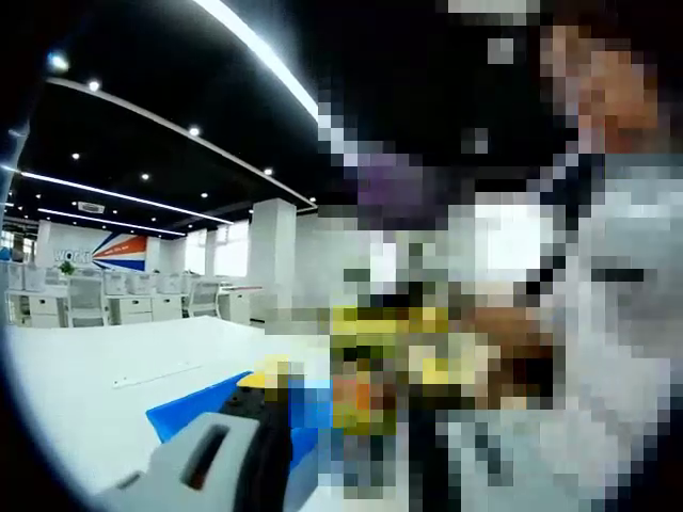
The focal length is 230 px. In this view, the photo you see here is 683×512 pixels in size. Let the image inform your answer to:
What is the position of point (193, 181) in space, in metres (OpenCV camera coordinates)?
(-2.828, -1.430, 3.220)

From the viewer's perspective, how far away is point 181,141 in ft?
7.078

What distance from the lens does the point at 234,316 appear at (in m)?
2.659

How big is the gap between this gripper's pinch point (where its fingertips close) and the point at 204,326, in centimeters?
100.6

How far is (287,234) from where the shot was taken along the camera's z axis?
14.490 feet

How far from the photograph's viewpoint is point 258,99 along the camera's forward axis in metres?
1.818

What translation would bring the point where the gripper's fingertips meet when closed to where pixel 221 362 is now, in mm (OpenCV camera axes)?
(-353, 236, 387)

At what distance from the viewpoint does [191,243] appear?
5163 millimetres

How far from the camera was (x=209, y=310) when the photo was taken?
7.740ft

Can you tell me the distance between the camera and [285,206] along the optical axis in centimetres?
444.7

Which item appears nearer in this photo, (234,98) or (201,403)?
(201,403)

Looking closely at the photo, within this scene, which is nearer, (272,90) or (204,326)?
(204,326)

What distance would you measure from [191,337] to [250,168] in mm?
3115

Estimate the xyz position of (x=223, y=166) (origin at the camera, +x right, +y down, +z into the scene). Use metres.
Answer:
(-2.036, -1.521, 3.038)

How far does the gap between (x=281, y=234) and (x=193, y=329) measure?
3.633 meters

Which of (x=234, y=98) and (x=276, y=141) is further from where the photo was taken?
(x=276, y=141)

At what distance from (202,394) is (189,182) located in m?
4.342

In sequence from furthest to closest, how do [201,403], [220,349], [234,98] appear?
1. [234,98]
2. [220,349]
3. [201,403]

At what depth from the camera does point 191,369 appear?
16.54 inches

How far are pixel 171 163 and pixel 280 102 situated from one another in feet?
7.211

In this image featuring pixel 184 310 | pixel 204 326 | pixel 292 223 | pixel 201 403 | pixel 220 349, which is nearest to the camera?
pixel 201 403

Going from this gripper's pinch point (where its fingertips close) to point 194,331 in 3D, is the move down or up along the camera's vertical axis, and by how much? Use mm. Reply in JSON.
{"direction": "down", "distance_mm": 251}

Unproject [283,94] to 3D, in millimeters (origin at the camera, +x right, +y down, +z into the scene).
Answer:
(-681, -1738, 1816)

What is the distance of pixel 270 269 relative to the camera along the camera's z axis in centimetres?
408.1

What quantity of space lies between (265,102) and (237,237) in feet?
12.127

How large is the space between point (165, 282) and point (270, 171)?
7.634 feet
